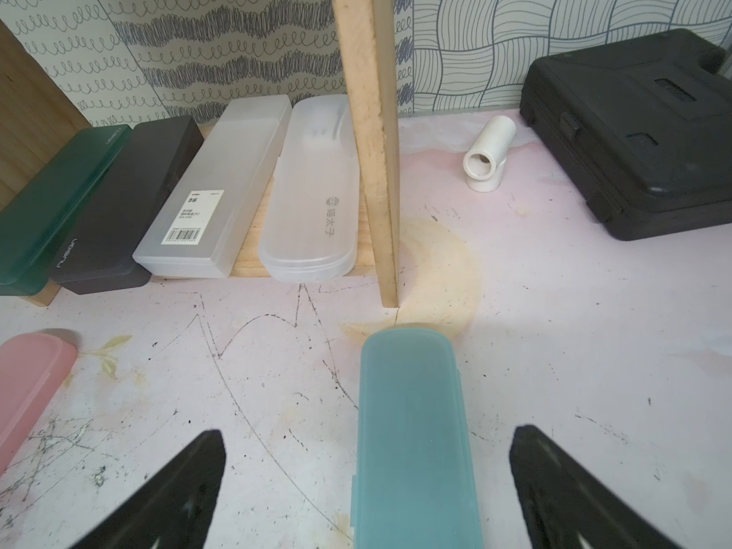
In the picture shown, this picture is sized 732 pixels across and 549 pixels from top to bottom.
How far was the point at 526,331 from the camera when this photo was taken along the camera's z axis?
10.17 inches

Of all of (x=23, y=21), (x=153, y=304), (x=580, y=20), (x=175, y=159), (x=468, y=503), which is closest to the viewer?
(x=468, y=503)

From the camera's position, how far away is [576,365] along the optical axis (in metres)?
0.239

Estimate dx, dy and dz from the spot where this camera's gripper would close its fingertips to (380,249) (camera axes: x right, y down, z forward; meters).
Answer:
(0.010, -0.066, 0.121)

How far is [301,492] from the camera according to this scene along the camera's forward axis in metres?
0.217

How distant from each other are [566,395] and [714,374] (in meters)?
0.105

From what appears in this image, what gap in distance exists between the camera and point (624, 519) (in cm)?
6.1

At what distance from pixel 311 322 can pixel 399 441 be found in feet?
0.407

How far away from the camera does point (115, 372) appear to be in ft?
0.937

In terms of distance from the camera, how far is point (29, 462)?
25.1cm

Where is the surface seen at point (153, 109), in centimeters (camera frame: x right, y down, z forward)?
(-36.3, -26.2, 51.5)

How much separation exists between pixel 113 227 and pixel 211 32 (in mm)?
322

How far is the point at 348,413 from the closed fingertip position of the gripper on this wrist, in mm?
155

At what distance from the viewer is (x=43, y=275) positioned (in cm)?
26.2

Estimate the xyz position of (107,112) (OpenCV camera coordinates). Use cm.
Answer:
(-45.1, -26.3, 52.7)

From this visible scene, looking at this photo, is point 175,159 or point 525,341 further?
point 175,159

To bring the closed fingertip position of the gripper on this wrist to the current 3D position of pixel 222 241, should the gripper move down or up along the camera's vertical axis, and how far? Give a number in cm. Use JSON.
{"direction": "up", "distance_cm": 7.3}

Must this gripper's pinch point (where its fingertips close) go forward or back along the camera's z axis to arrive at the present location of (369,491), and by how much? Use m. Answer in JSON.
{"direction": "forward", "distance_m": 0.102}

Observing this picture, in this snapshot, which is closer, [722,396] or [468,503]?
[468,503]

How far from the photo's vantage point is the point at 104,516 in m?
0.224

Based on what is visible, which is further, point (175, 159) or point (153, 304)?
point (153, 304)

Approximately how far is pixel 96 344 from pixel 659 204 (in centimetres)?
52.2

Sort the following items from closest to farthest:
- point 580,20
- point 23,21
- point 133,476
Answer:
point 133,476 → point 580,20 → point 23,21

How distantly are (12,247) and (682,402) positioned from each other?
0.532m

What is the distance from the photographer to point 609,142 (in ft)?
0.908

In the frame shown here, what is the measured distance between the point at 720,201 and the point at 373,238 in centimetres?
29.3

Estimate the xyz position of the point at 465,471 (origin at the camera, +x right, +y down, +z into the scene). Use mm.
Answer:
(63, 116, 197)
